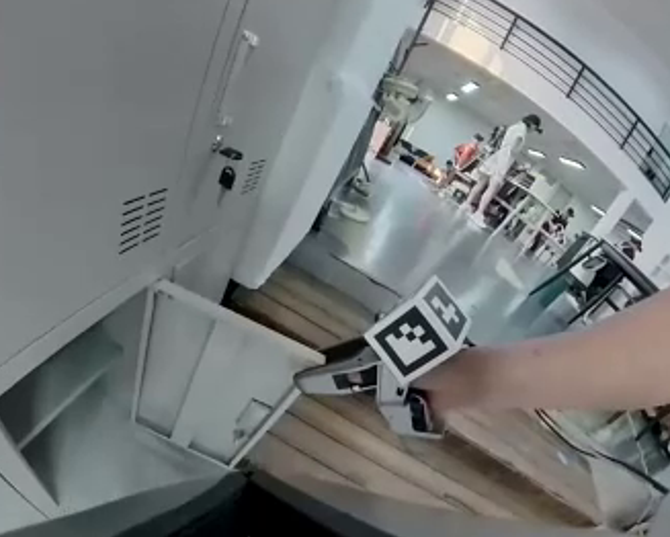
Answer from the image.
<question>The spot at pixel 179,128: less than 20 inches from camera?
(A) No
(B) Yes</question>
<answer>(B)</answer>
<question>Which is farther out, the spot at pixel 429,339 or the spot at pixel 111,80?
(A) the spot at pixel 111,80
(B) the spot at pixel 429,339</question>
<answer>(B)</answer>
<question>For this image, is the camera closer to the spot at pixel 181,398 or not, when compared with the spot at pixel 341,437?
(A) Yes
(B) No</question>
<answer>(A)</answer>
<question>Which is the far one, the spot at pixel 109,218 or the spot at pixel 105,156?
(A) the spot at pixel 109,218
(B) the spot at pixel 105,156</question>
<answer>(A)</answer>
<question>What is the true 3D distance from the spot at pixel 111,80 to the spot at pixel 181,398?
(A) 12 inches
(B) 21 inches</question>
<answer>(B)</answer>
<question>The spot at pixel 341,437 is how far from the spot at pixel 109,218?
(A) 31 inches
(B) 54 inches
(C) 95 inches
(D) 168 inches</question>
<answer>(A)</answer>
